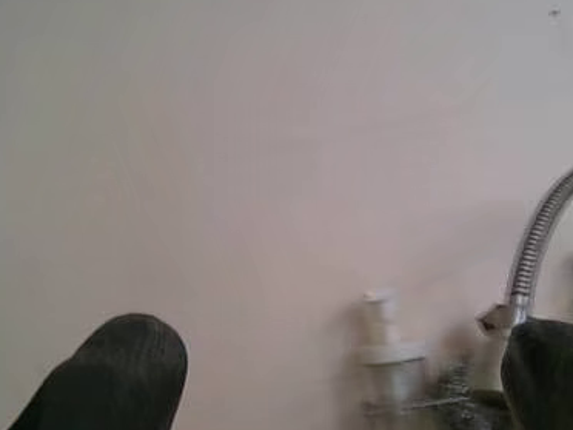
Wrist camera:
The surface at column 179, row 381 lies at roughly 100 mm from the camera.
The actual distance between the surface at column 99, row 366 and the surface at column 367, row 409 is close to 535 mm.
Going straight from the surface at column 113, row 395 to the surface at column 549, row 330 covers 64 mm.
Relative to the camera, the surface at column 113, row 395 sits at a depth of 74 mm.
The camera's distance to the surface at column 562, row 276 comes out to 571 mm.
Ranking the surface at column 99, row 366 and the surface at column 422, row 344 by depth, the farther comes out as the surface at column 422, row 344.
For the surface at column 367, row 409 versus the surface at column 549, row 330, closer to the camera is the surface at column 549, row 330.
